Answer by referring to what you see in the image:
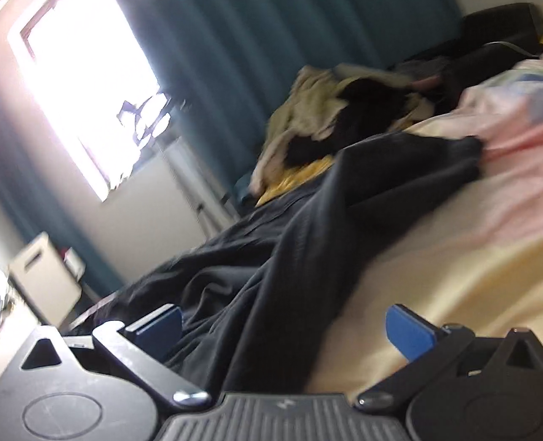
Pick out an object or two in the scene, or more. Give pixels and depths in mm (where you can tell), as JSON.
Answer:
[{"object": "bright window", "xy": [84, 74]}, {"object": "teal curtain", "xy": [291, 45], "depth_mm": 1342}]

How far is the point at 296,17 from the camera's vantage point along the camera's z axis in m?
1.284

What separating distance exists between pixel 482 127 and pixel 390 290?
0.896 ft

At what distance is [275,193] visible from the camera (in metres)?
1.178

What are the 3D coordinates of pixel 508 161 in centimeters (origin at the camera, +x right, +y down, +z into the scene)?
(29.6, -7.8, 30.8)

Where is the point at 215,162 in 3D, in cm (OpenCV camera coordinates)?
(-26.9, -27.9, 147.9)

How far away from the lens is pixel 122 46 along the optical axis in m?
1.418

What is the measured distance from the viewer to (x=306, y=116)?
1.154m

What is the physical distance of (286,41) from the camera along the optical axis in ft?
4.380

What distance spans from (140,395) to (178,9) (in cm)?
165.4

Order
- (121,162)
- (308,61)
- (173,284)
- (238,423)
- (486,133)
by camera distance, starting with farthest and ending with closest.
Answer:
(121,162) → (308,61) → (173,284) → (486,133) → (238,423)

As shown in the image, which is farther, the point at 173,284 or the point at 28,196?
the point at 28,196

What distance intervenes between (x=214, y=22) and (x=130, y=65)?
1.784ft

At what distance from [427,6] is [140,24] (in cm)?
146.8

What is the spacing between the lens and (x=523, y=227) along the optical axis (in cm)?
23.0

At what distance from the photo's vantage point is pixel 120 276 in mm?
1891

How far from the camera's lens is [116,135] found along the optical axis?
1669 mm

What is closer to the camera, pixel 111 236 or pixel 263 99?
pixel 263 99
